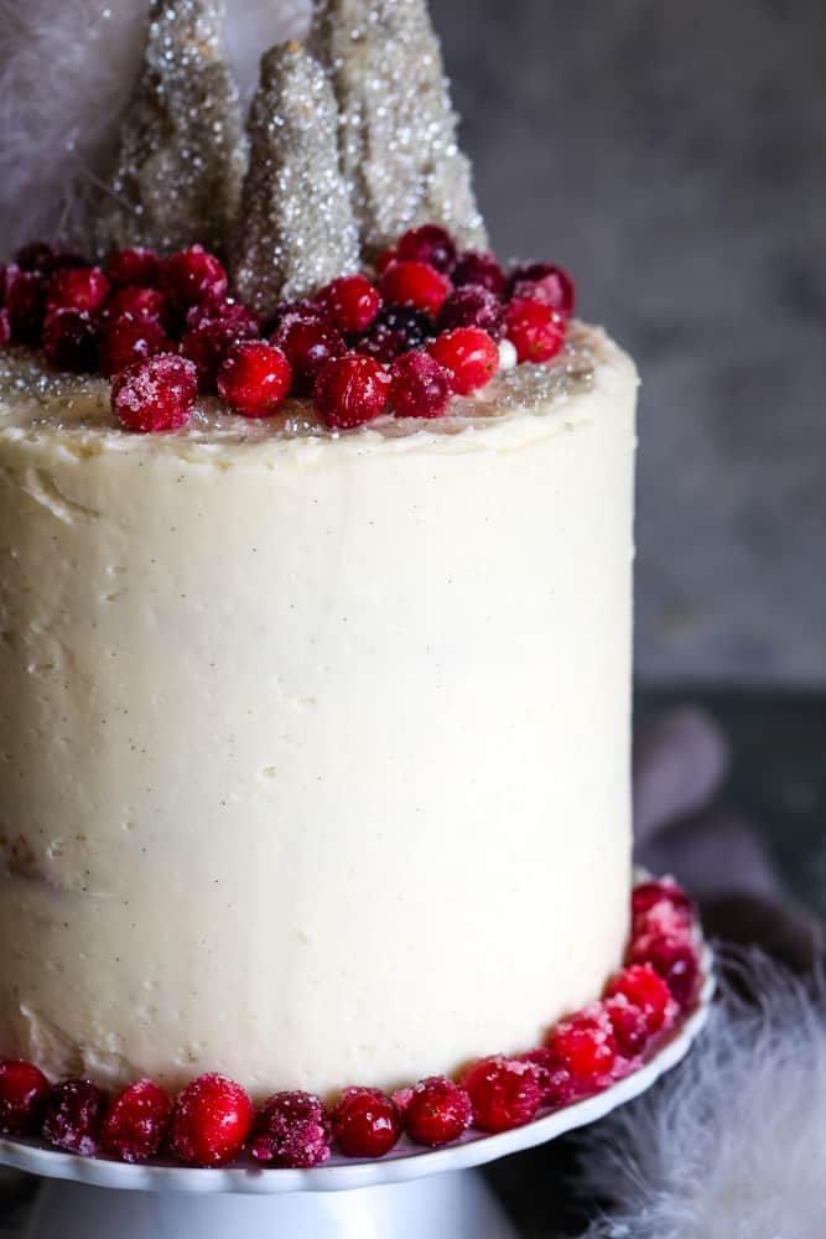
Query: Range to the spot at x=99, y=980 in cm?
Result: 49.6 centimetres.
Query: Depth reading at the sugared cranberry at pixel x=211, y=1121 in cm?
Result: 48.5 centimetres.
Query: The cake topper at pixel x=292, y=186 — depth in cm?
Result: 51.8 centimetres.
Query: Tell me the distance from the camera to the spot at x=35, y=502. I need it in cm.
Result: 47.6 centimetres.
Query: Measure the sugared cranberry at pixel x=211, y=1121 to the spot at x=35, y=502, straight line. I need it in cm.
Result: 12.3 centimetres.
